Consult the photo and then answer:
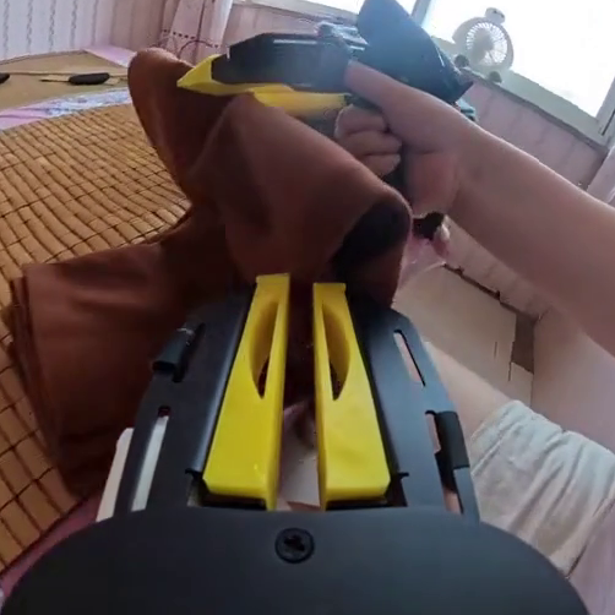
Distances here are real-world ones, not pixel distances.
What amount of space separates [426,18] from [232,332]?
1.823 metres

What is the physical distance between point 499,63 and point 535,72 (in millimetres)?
194

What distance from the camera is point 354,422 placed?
0.248 ft

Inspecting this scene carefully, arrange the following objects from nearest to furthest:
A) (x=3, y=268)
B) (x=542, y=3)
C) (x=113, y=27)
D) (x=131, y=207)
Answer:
(x=3, y=268) < (x=131, y=207) < (x=542, y=3) < (x=113, y=27)

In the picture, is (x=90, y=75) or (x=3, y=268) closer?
(x=3, y=268)

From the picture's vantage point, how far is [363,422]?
7.6 centimetres

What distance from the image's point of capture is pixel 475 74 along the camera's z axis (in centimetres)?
113.7

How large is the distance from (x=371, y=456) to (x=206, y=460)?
0.035 m

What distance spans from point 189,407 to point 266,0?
226.1 centimetres

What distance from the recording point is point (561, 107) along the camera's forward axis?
1.074 metres

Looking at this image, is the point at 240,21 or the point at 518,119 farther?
the point at 240,21

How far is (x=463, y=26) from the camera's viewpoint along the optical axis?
3.455ft

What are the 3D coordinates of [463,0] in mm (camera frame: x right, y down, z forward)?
(711, -1355, 1050)

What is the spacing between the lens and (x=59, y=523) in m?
0.200

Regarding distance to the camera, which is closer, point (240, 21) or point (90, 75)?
point (90, 75)

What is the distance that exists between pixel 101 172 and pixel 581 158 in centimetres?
169.1

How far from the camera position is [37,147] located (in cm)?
54.6

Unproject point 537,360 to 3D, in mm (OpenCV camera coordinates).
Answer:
(1052, 265, 1372)

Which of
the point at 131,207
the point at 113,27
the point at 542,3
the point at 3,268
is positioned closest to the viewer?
the point at 3,268

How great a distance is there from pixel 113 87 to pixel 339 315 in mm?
1298

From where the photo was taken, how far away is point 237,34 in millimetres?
1574

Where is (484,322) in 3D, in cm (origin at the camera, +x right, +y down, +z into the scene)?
(82.7, 8.4, 149.0)

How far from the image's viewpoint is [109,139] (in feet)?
2.117
